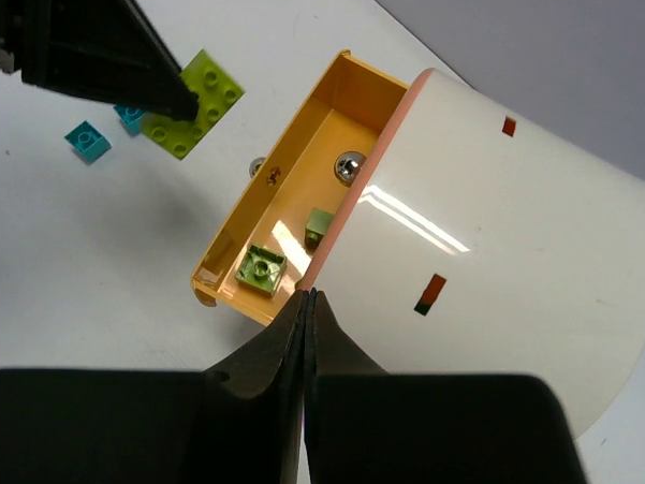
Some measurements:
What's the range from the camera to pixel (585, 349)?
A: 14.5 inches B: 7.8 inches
B
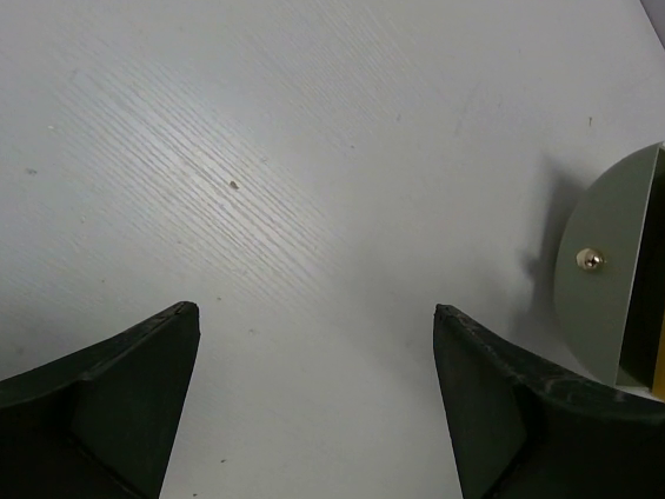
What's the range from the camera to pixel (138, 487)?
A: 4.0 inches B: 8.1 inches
A
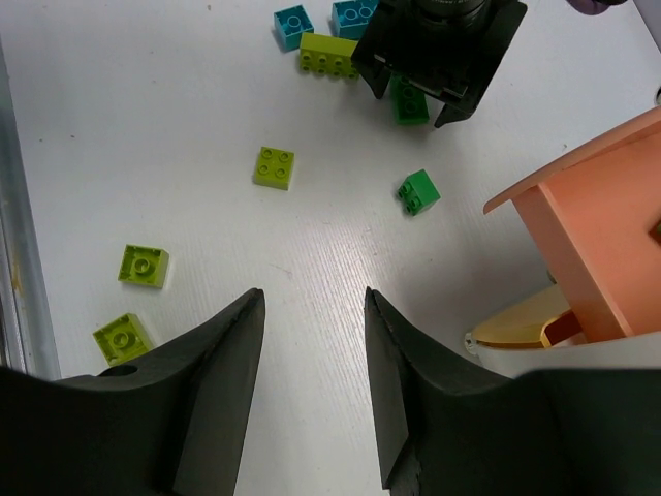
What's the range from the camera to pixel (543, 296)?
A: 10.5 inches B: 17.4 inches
A
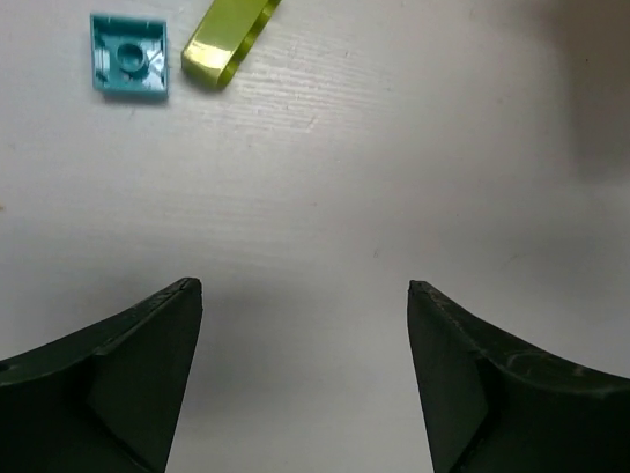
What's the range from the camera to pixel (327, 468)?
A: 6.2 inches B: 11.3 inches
B
